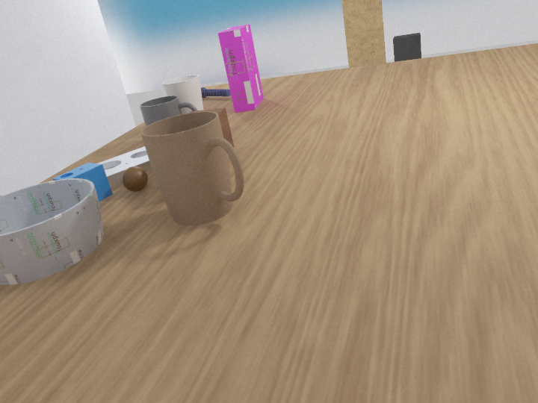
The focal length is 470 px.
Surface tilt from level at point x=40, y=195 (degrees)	85
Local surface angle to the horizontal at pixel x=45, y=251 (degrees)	81
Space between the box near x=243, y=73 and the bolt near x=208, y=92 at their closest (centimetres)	8.1
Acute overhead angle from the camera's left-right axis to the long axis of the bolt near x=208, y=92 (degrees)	42
